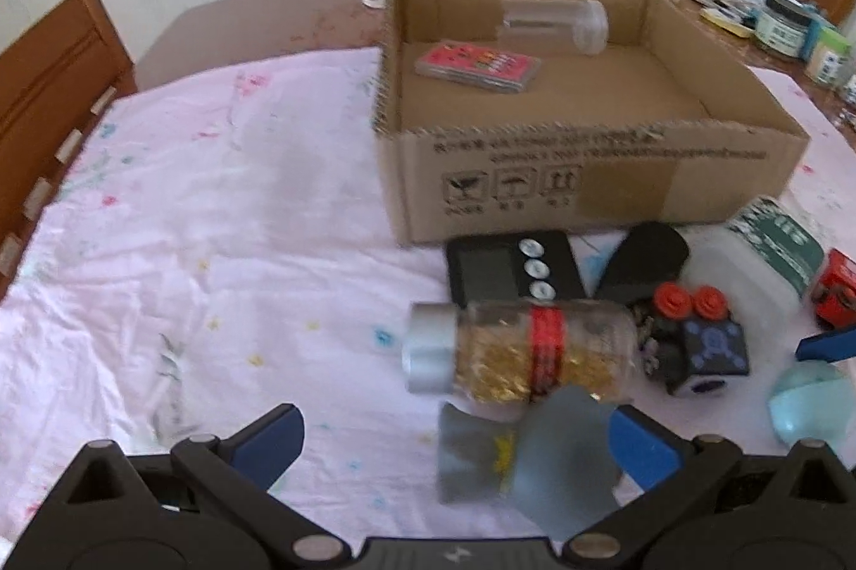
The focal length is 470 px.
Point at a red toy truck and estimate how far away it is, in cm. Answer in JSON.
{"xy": [843, 290], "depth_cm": 21.1}
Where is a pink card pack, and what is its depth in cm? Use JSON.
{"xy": [478, 66], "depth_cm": 33.1}
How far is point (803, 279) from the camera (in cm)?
19.9
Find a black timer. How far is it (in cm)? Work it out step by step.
Position in the image: (513, 271)
Edge pixels: (447, 273), (576, 263)
Apparent size = √((576 - 447)² + (273 - 263)²) = 129 px
Actual size ≈ 6.8 cm
Depth = focal length · actual size / apparent size = 470 · 6.8 / 129 = 24.8 cm
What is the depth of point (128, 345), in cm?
21.3
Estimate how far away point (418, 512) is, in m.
0.179
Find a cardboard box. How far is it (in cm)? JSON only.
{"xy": [589, 176], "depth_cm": 22.6}
